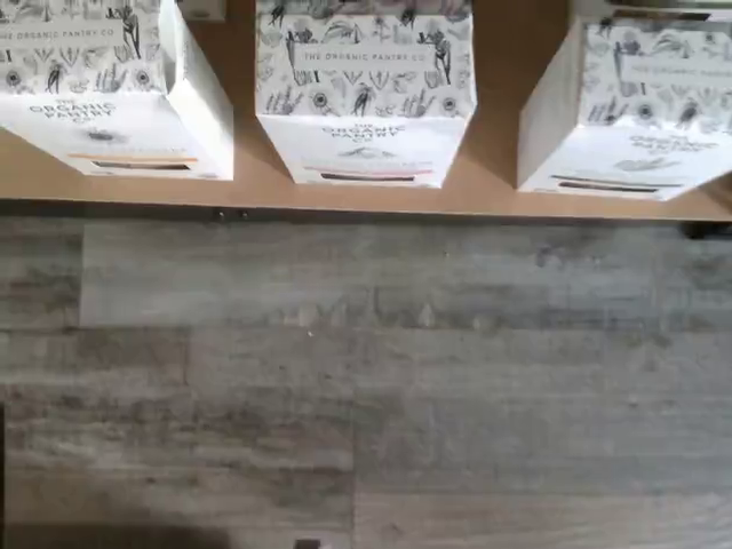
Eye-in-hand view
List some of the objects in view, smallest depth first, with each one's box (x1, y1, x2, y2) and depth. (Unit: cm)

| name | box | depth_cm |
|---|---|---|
| white cardboard box | [518, 19, 732, 200] | 37.5 |
| white cardboard box | [256, 0, 477, 188] | 37.9 |
| white cardboard box | [0, 0, 234, 180] | 37.9 |

